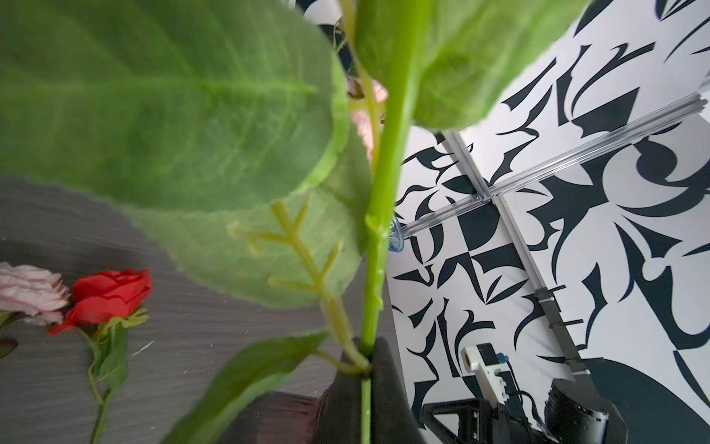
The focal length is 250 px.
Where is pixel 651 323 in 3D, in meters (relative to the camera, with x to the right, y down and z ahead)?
(0.647, 0.237, 0.560)

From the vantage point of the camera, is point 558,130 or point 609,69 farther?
point 558,130

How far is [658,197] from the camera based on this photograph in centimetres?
62.2

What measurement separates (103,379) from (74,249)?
0.147m

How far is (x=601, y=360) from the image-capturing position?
58.5cm

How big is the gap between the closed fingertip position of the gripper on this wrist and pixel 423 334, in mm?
841

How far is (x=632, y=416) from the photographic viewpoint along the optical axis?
533mm

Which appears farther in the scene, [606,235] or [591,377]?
[606,235]

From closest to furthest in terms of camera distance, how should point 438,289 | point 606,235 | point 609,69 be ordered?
point 609,69
point 606,235
point 438,289

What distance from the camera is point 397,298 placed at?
36.88 inches

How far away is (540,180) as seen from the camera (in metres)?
0.788

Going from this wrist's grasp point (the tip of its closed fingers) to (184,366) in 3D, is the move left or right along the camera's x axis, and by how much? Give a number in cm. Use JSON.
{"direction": "left", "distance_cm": 24.9}

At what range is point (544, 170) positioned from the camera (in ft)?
2.534

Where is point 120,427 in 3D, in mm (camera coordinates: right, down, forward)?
(-274, 225, 278)

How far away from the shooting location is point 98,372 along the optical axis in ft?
0.886

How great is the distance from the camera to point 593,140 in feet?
2.340

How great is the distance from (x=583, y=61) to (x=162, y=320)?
0.854 meters

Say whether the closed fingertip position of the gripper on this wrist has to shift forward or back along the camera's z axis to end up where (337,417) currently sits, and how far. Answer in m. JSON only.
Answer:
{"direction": "back", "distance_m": 0.035}

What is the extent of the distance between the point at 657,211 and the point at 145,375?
1062mm

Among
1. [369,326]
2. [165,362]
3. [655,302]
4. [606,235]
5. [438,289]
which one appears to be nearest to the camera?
[369,326]

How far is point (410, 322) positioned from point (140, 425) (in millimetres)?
738

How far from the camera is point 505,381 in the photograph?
386mm

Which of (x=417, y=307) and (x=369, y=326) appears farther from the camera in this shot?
(x=417, y=307)

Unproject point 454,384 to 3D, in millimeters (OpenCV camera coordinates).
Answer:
(269, 480, 740)

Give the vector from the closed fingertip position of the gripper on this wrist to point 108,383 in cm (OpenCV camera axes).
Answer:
(-27.9, 12.4, 17.7)

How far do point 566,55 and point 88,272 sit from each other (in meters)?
0.834
